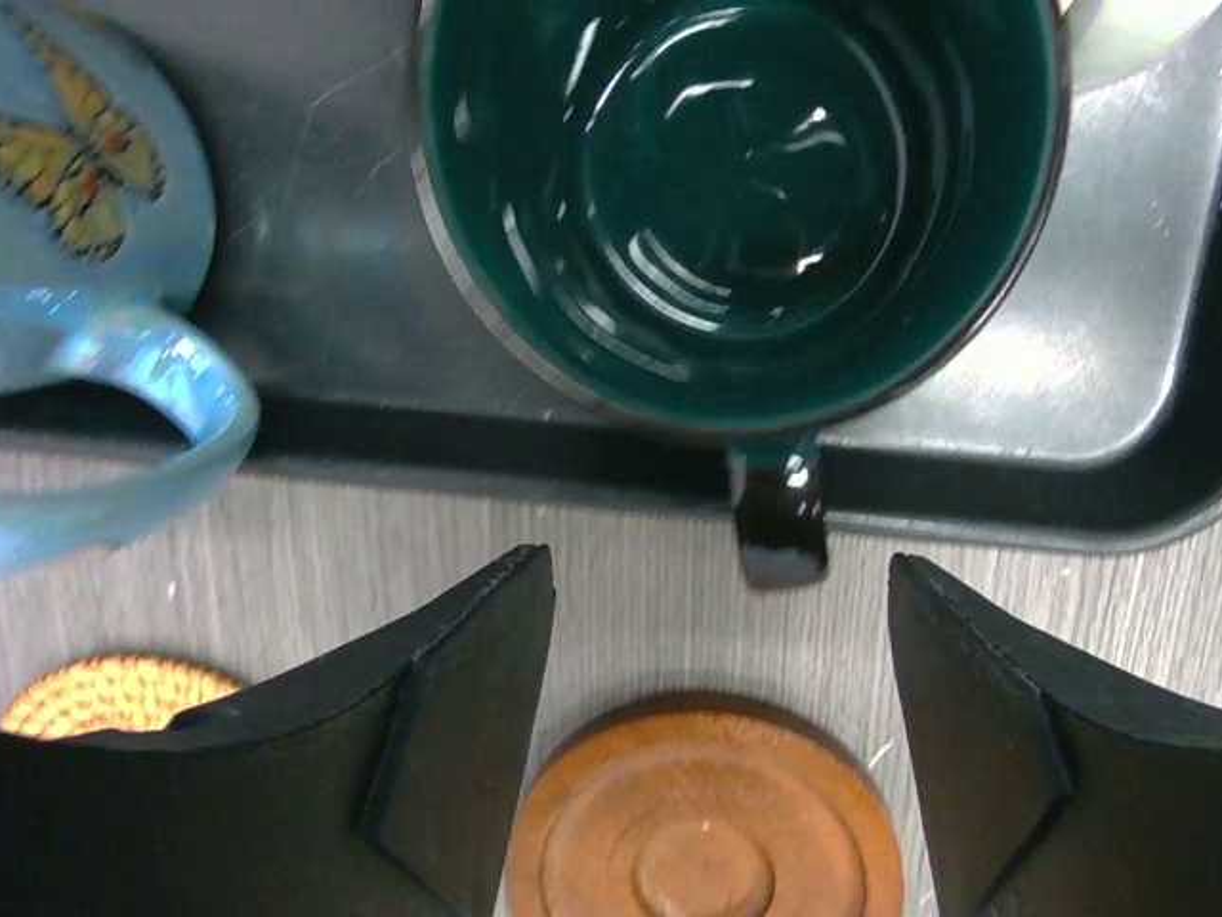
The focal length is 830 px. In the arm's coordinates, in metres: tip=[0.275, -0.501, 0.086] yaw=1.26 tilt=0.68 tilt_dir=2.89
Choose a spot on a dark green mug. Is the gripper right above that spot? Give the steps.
Dark green mug: at (739, 180)
Spot straight below the gripper: (727, 509)
Offset right in the picture ≈ 0.003 m
Offset up in the picture ≈ 0.073 m
Picture right, in the arm's axes = (cos(yaw), sin(yaw)) = (cos(1.26), sin(1.26)) = (0.306, 0.952)
Picture up, in the arm's axes = (-sin(yaw), cos(yaw)) = (-0.952, 0.306)
Move = offset right × picture right + offset up × picture up = 0.003 × (0.306, 0.952) + 0.073 × (-0.952, 0.306) = (-0.069, 0.025) m
Goal = tip + move = (0.275, -0.501) + (-0.069, 0.025) = (0.206, -0.476) m
Length of the move = √((-0.069)² + 0.025²) = 0.073 m
Lined up (within 0.02 m)? 0.073 ≥ 0.02, so no
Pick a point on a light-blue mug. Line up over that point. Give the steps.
Light-blue mug: at (65, 170)
Spot straight below the gripper: (727, 509)
Offset right in the picture ≈ -0.119 m
Offset up in the picture ≈ 0.070 m
Picture right, in the arm's axes = (cos(yaw), sin(yaw)) = (cos(1.26), sin(1.26)) = (0.306, 0.952)
Picture up, in the arm's axes = (-sin(yaw), cos(yaw)) = (-0.952, 0.306)
Move = offset right × picture right + offset up × picture up = -0.119 × (0.306, 0.952) + 0.070 × (-0.952, 0.306) = (-0.103, -0.092) m
Goal = tip + move = (0.275, -0.501) + (-0.103, -0.092) = (0.172, -0.593) m
Length of the move = √((-0.103)² + (-0.092)²) = 0.138 m
Lined up before the move (within 0.02 m)? 0.138 ≥ 0.02, so no
